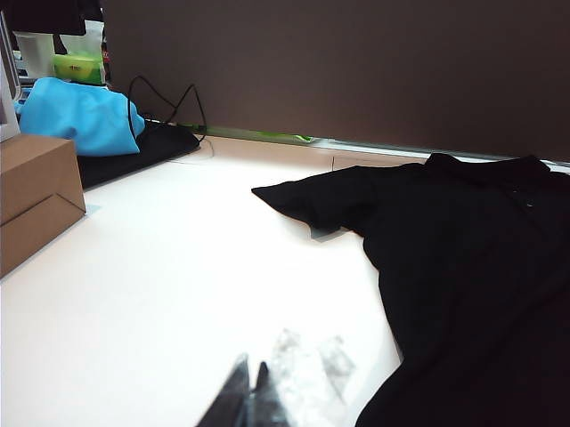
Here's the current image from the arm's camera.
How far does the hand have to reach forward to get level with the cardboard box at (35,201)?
28.0 cm.
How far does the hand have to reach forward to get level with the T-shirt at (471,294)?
22.0 cm.
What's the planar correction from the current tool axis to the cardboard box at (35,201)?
Left: 24.0 cm; down: 9.8 cm.
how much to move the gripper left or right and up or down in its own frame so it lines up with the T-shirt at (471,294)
Right: 16.7 cm; down: 15.9 cm.
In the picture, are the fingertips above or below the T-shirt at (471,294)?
Below.
